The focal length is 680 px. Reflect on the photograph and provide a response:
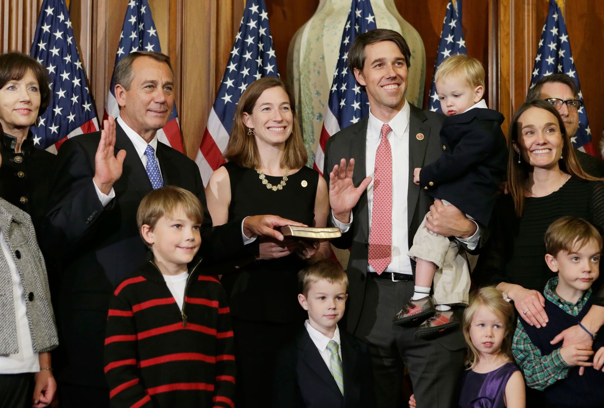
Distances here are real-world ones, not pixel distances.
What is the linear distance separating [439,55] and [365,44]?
66.5 inches

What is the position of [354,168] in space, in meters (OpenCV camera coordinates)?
(0.26, -0.18, 3.44)

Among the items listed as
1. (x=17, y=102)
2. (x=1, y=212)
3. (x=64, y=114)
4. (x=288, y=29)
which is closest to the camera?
(x=1, y=212)

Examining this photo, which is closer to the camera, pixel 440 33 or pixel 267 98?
pixel 267 98

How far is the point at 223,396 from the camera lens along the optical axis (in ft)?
9.14

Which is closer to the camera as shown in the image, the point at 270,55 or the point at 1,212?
the point at 1,212

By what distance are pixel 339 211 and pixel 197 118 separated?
6.55 feet

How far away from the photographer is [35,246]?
115 inches

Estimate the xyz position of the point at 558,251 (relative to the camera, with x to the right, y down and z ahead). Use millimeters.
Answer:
(1168, 218, 3100)

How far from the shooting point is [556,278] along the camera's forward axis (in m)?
3.25

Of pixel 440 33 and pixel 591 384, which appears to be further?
pixel 440 33

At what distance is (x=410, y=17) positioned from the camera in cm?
574

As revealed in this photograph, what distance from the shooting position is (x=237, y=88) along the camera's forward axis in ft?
15.8

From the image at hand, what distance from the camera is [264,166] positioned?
11.4 ft

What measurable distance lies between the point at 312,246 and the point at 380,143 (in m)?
0.65

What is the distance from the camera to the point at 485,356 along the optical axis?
10.5ft

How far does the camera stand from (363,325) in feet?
10.7

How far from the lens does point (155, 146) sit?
335 centimetres

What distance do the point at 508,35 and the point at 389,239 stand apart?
2773mm

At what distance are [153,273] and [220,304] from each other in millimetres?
319

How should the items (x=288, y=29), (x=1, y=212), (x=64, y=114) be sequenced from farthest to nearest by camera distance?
(x=288, y=29) → (x=64, y=114) → (x=1, y=212)

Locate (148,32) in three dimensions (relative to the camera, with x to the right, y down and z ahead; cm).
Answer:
(-106, -119, 473)

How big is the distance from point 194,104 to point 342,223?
204 cm
